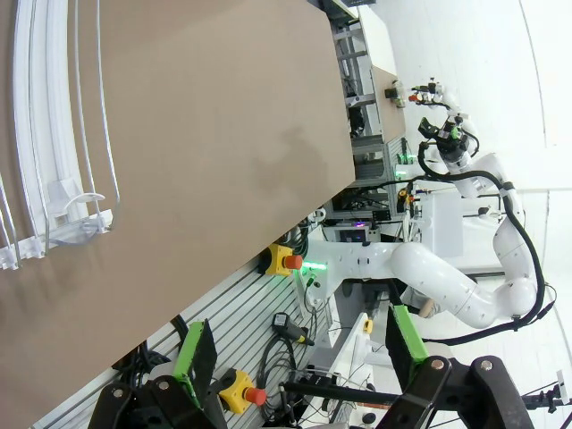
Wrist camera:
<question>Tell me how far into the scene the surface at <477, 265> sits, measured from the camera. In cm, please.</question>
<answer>339.3 cm</answer>
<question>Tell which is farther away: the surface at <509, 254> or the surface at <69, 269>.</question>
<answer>The surface at <509, 254></answer>
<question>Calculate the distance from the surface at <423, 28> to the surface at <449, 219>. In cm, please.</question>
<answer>254.0 cm</answer>
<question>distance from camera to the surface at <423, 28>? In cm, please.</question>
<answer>320.6 cm</answer>
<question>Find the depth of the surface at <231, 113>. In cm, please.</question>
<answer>52.5 cm</answer>
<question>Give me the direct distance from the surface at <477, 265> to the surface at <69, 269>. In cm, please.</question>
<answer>402.6 cm</answer>
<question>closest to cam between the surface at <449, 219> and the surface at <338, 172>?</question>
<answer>The surface at <338, 172></answer>
